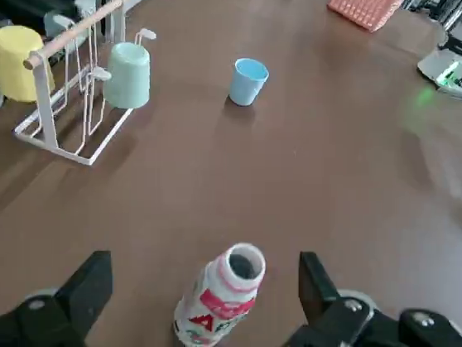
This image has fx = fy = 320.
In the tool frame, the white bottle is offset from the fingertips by 0.4 cm right, 9.0 cm down and 11.3 cm forward.
